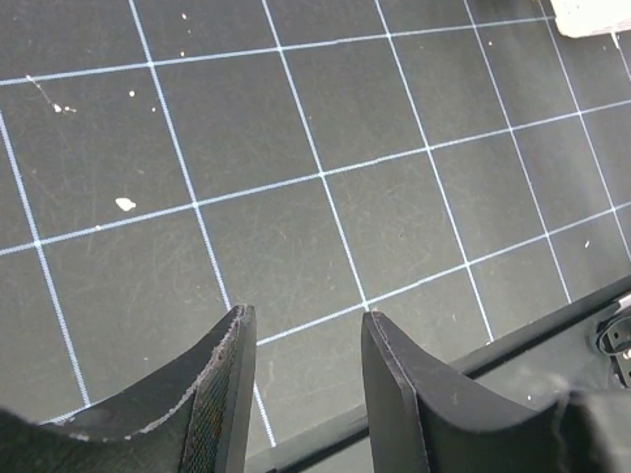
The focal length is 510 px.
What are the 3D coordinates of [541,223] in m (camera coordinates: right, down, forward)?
(0.219, -0.012, 0.493)

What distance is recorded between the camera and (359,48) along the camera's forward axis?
449mm

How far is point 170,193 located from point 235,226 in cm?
5.1

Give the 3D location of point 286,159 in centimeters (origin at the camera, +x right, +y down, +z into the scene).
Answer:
(-2.3, -6.0, 40.2)

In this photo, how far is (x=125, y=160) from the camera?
0.355 metres

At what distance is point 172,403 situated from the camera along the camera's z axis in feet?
0.262

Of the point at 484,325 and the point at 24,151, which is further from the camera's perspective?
the point at 484,325

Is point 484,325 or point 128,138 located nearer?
point 128,138

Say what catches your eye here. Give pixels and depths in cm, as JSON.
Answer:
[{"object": "worktop", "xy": [292, 111], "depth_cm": 41.2}]

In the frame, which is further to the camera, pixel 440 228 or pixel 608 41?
pixel 608 41

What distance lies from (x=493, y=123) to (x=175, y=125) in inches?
11.75

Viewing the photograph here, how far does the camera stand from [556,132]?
0.524 metres

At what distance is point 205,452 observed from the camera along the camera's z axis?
82mm

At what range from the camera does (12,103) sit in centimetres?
33.4

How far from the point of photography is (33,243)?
323 millimetres

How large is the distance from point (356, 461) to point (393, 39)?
35.9cm

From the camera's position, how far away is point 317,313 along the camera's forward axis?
0.386 meters

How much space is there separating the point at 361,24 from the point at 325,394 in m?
0.315
